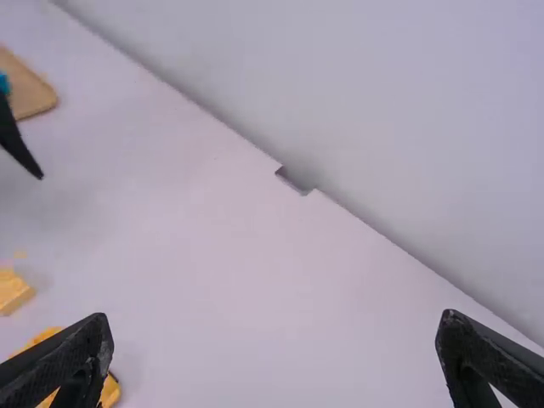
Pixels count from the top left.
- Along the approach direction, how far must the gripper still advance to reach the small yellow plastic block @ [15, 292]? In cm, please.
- 18.2 centimeters
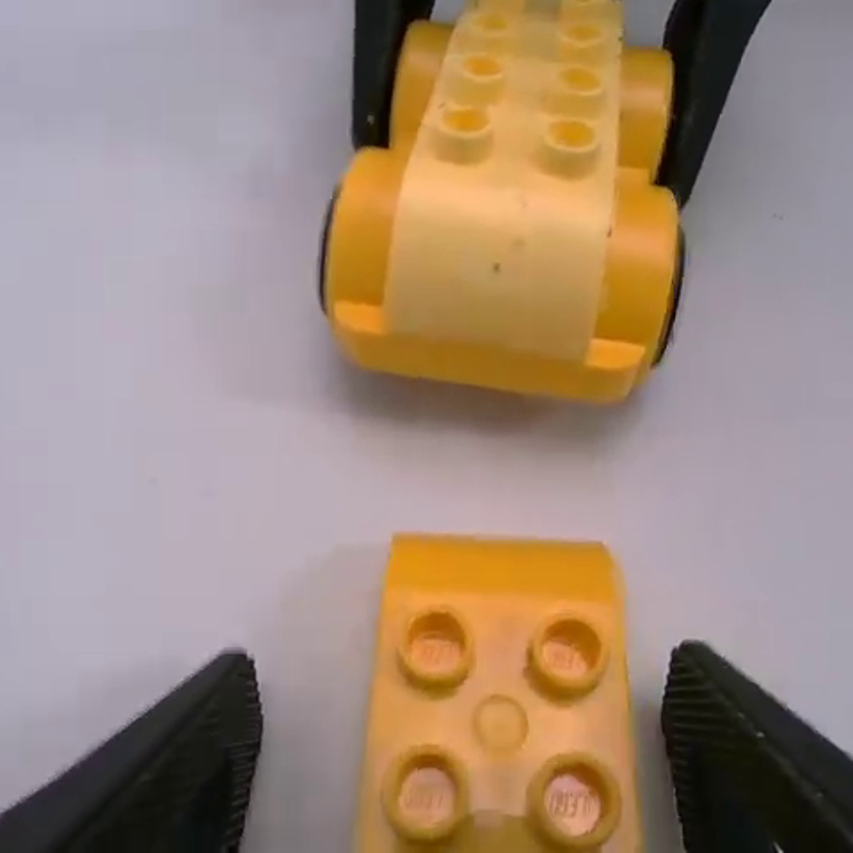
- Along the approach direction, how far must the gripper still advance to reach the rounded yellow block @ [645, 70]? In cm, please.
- 8.1 centimeters
